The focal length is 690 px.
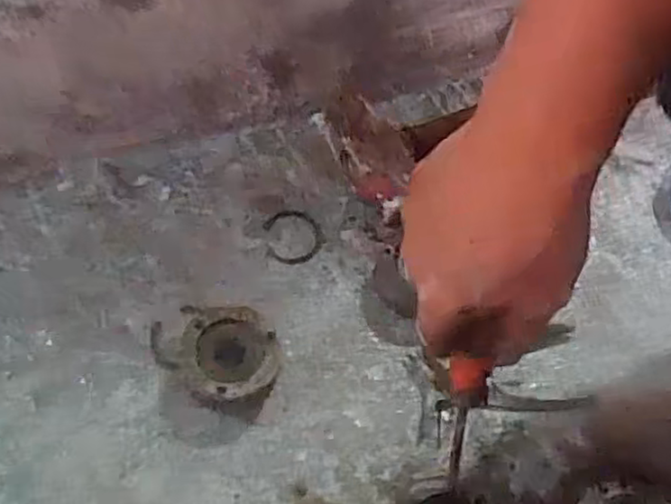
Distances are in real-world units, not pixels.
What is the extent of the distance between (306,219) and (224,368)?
5.98 inches

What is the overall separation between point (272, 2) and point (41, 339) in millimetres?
310

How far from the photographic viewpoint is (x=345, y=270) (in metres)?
0.538

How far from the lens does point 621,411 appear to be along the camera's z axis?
1.612 feet

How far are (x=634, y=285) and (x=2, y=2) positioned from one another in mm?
520

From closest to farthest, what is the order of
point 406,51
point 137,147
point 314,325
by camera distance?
point 314,325 < point 137,147 < point 406,51

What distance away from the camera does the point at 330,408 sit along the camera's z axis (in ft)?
1.587

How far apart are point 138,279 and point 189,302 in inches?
1.71

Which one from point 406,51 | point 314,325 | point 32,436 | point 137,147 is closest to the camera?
point 32,436

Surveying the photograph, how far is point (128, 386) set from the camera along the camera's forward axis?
0.479m

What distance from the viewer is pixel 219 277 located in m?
0.528

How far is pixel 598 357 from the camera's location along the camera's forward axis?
51.7 cm

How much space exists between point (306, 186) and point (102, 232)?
16.7 centimetres

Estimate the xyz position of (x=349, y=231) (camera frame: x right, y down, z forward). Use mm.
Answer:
(11, -16, 554)

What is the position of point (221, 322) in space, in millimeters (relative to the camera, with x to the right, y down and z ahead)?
(-79, 49, 476)

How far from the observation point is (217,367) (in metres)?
0.460

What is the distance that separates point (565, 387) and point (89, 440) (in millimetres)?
337

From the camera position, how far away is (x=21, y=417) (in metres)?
0.466

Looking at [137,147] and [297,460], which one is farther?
[137,147]

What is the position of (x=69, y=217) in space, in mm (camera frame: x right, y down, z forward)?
(-208, -27, 540)

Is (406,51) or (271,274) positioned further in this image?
(406,51)

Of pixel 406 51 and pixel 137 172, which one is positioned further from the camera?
pixel 406 51

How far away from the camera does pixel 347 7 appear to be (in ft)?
1.910
